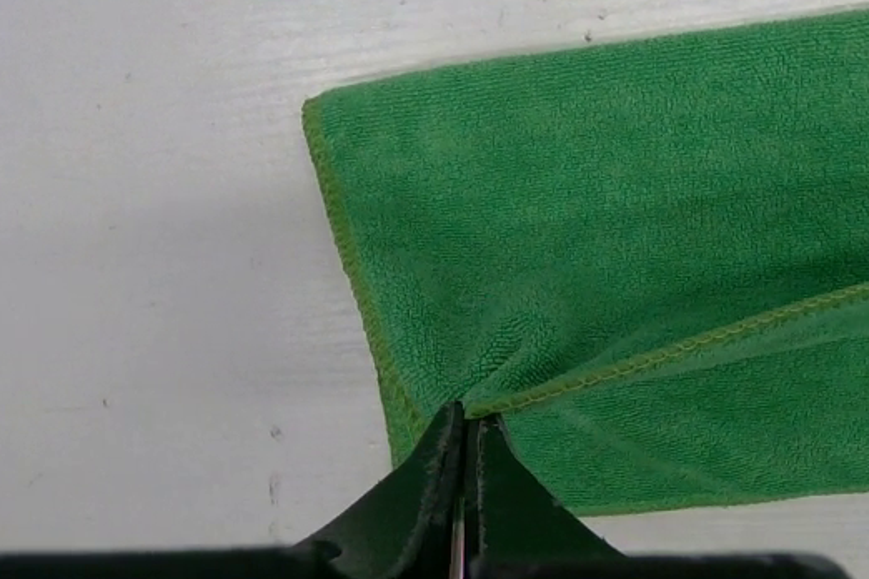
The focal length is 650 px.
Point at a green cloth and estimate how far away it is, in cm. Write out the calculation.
Pixel: (721, 260)
Opposite edges: (665, 37), (703, 505)
Apparent span = sqrt((703 - 665)**2 + (505 - 37)**2) = 470 px
Physical span ~ 15.2 cm
Depth = focal length * physical span / apparent span = 650 * 15.2 / 470 = 21.0 cm
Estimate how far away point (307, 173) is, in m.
0.202
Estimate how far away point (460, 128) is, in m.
0.193
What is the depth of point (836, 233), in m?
0.194
